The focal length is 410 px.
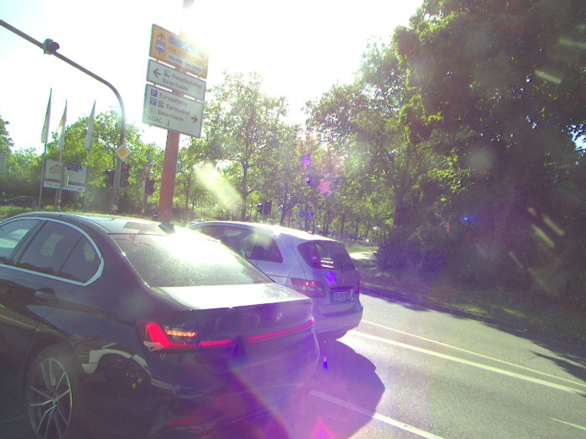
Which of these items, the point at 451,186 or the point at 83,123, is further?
the point at 83,123

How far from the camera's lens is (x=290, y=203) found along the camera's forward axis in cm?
4577

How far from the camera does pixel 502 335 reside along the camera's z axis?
875 cm

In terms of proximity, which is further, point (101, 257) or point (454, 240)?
point (454, 240)

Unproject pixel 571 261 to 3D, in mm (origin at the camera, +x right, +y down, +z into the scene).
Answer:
(8319, 1203, 11897)

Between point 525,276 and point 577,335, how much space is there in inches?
143

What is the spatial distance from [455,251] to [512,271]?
2533 mm

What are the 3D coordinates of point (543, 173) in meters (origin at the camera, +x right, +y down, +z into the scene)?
(6.73, -1.19, 10.86)

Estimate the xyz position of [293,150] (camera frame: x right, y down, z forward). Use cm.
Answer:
(7, -542, 3404)

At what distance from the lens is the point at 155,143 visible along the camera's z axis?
3064 inches

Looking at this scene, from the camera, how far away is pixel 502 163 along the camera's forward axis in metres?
11.5

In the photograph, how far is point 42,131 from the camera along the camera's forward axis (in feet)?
112

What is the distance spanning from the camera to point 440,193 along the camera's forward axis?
15528 millimetres

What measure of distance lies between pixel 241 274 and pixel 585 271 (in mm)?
12821

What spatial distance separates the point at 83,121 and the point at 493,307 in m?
40.3

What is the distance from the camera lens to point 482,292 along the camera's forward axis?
13.1 m

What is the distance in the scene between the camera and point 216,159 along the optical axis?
33990 mm

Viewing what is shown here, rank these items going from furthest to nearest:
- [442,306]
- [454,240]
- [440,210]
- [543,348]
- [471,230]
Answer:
[440,210] → [471,230] → [454,240] → [442,306] → [543,348]

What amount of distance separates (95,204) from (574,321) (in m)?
76.2

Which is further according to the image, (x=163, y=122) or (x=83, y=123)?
(x=83, y=123)

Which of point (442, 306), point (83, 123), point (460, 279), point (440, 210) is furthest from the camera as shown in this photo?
point (83, 123)

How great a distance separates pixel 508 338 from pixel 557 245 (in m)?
6.83

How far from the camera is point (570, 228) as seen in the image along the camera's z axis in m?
13.8
